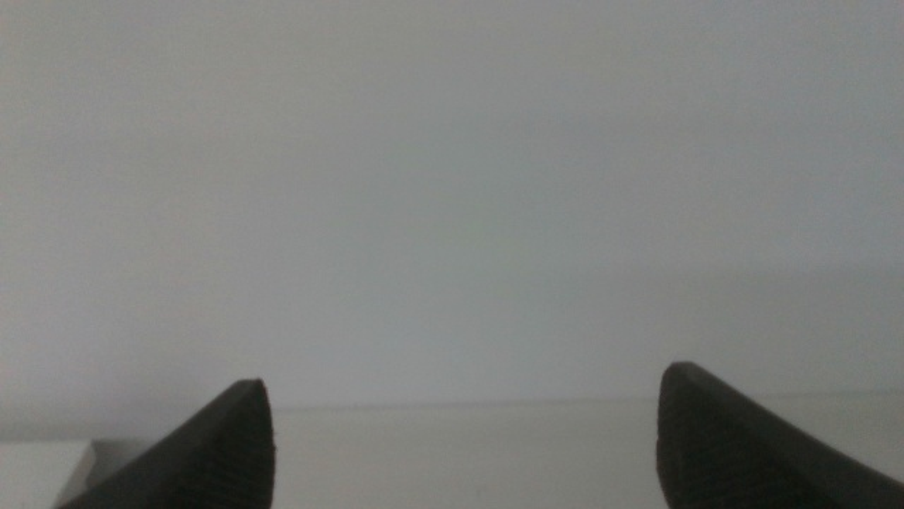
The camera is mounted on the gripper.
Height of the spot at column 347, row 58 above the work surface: 37.7 centimeters
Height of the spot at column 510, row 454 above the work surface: 0.0 centimeters
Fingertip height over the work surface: 39.6 centimeters
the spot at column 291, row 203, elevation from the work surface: 24.6 centimeters
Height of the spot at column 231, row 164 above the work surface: 28.4 centimeters
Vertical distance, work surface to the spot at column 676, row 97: 34.5 centimeters
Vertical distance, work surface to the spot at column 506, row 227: 21.7 centimeters
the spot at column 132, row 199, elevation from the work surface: 25.1 centimeters
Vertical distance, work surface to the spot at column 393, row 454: 0.0 centimeters
